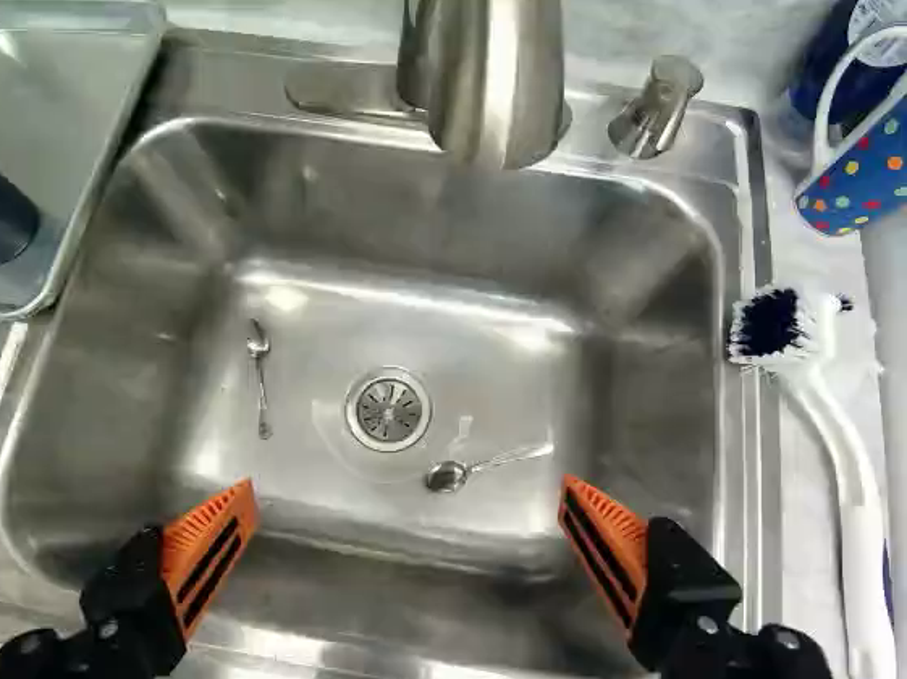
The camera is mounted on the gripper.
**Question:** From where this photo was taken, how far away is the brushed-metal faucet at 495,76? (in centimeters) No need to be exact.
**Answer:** 13 centimeters

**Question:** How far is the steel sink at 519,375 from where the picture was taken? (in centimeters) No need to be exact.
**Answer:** 52 centimeters

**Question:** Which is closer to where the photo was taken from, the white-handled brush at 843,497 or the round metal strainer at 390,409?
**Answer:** The white-handled brush

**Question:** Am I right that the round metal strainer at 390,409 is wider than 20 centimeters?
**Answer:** No

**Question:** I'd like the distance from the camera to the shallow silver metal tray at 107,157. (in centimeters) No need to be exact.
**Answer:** 32 centimeters

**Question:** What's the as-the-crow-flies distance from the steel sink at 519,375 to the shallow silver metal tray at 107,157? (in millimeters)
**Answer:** 482 millimeters

